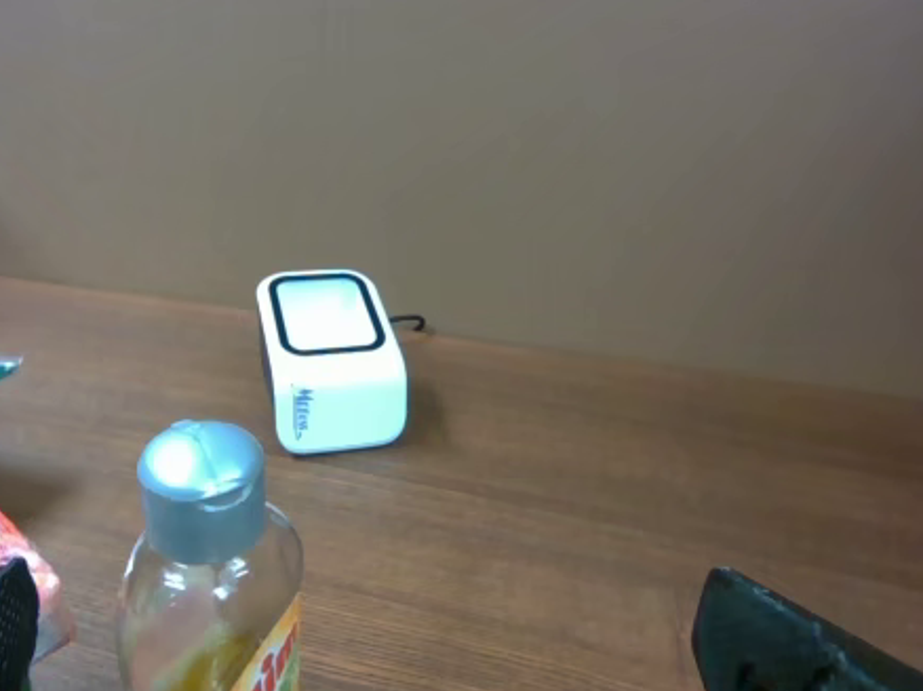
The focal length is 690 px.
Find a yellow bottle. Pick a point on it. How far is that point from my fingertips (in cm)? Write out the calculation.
Where the fingertips would meet: pixel (364, 601), depth: about 9.5 cm
Yellow bottle: pixel (207, 626), depth: about 17.4 cm
Ahead = object depth - fingertip depth = 17.4 - 9.5 = 7.9 cm
Right of the fingertips: about -4.0 cm
Down from the fingertips: about 3.6 cm
Total distance = sqrt(ahead^2 + right^2 + down^2) = sqrt(7.9^2 + (-4.0)^2 + 3.6^2) = 9.6 cm
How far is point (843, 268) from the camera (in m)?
0.54
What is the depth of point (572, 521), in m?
0.41
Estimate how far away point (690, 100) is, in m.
0.51
